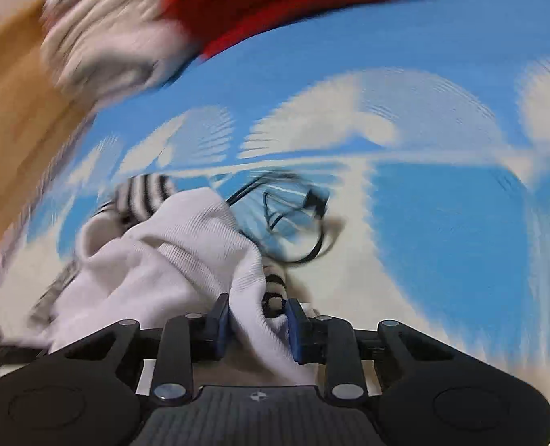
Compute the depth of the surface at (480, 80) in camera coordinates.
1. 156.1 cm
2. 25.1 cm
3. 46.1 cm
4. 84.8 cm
2
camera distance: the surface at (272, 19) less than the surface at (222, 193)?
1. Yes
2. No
2
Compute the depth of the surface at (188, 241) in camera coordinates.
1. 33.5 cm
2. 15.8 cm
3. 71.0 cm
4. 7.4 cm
2
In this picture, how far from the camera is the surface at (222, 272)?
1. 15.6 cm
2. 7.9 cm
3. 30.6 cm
1
